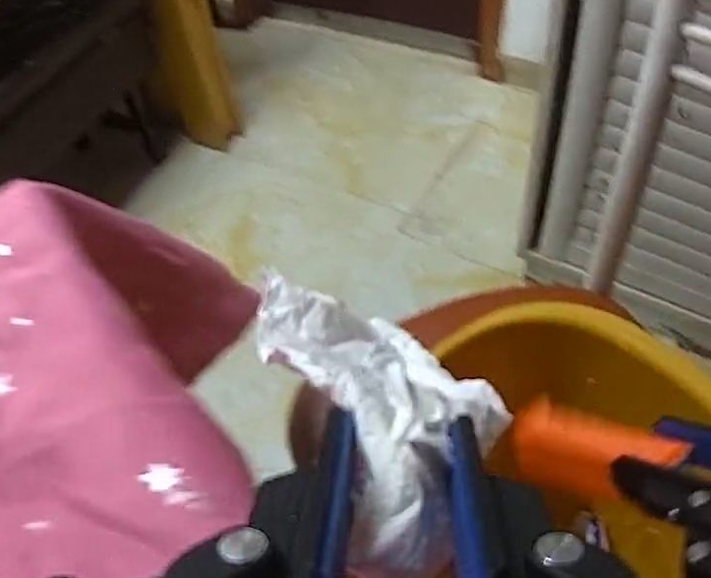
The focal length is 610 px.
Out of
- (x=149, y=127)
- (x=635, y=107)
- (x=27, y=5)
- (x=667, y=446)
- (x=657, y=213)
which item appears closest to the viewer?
(x=667, y=446)

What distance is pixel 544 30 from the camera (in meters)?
1.364

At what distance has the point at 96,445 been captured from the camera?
176 mm

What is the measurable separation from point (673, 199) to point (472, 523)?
2.829 feet

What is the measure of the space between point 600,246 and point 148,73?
41.31 inches

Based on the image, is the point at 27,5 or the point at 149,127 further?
the point at 149,127

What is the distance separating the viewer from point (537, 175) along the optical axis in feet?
2.968

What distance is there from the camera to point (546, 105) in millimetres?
802

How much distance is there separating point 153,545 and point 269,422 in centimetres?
86.4

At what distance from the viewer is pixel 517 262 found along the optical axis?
3.805 ft

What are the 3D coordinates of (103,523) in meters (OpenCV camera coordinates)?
(-0.076, 0.069, 0.160)

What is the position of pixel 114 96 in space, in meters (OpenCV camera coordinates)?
(-0.508, -0.398, 1.155)

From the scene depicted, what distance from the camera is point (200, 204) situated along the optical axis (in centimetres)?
134.0

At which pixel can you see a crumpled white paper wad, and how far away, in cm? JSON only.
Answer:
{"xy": [389, 400], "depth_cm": 13.1}

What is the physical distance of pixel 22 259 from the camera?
0.746 ft

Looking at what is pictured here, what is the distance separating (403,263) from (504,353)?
0.855 metres

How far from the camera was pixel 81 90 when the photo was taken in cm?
106.5

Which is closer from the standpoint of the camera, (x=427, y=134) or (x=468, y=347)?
(x=468, y=347)

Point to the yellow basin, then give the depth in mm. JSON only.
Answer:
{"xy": [665, 360], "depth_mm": 292}
